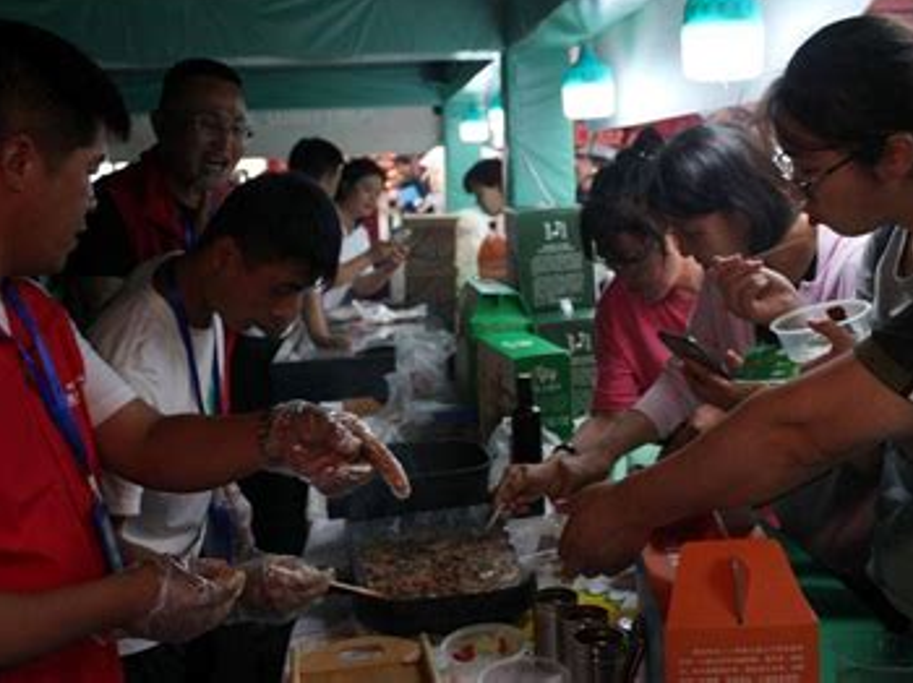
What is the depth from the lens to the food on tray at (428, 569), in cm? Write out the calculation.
Opposite edges: (352, 574), (520, 562)
Actual size across the line of sight ≈ 30.4 cm
Size in the image = √((520 - 352)² + (574 - 562)²) = 168 px
Focal length ≈ 970 px
Depth = focal length × actual size / size in the image = 970 × 30.4 / 168 = 175.5 cm
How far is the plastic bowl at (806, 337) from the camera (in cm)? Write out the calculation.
Opposite edges: (779, 345), (872, 305)
Actual size across the line of sight ≈ 16.9 cm
Size in the image = √((872 - 779)² + (345 - 305)²) = 101 px
Depth = focal length × actual size / size in the image = 970 × 16.9 / 101 = 162.3 cm
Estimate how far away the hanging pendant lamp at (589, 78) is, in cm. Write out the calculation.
Opposite edges: (587, 45), (587, 121)
Actual size across the line of sight ≈ 35.9 cm
Size in the image = 121 - 45 = 76 px
Depth = focal length × actual size / size in the image = 970 × 35.9 / 76 = 458.2 cm
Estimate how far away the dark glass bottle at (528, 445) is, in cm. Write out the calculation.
Opposite edges: (525, 373), (527, 516)
Actual size across the line of sight ≈ 33.9 cm
Size in the image = √((527 - 525)² + (516 - 373)²) = 143 px
Depth = focal length × actual size / size in the image = 970 × 33.9 / 143 = 230.0 cm
